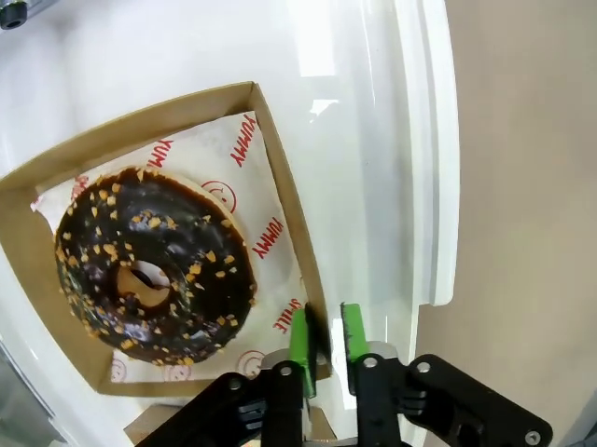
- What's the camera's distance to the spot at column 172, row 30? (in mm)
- The spot at column 172, row 30 sits about 110 millimeters away.
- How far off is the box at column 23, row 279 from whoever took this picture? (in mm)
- 132 millimeters.
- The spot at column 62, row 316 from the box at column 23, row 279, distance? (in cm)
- It comes to 2.9 centimeters.
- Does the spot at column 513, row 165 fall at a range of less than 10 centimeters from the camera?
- No
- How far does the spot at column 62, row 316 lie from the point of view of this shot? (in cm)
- About 14.9 centimeters.
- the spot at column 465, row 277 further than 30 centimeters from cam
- No
